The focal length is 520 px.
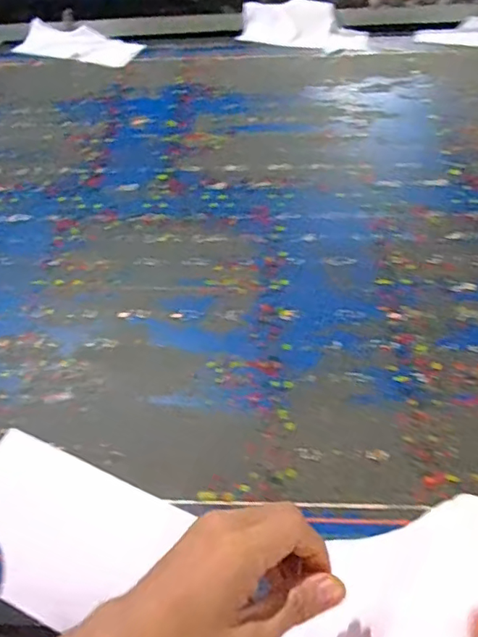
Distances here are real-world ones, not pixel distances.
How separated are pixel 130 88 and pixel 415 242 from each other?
711mm

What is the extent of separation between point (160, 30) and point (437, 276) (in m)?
1.09

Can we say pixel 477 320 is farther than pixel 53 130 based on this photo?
No

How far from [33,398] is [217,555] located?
457mm

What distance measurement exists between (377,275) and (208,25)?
102.7 cm

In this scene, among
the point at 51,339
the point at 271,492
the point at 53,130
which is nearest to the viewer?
the point at 271,492

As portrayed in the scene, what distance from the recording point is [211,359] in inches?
27.00

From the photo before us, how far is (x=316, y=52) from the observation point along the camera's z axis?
48.21 inches

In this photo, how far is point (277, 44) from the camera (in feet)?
4.20

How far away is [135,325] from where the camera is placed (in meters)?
0.71

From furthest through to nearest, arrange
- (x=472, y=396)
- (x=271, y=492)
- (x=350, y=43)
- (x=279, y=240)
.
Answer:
(x=350, y=43) > (x=279, y=240) > (x=472, y=396) > (x=271, y=492)

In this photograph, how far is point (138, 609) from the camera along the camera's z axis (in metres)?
0.28

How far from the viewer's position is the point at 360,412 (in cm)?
64.0

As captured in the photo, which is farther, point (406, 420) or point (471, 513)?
point (406, 420)

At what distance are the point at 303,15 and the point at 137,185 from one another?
69.9 centimetres

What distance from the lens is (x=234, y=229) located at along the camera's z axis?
2.746ft

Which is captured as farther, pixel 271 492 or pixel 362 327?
pixel 362 327

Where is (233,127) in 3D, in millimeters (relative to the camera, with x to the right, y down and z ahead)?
(-11, -380, 1028)

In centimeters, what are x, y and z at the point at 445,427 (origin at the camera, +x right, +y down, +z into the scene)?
(24.4, 12.9, 62.8)

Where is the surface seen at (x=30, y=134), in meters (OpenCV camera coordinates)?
(-0.426, -0.375, 1.042)

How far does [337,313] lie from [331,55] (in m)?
0.78

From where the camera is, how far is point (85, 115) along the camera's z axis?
1.10 m

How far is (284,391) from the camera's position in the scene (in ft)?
2.17
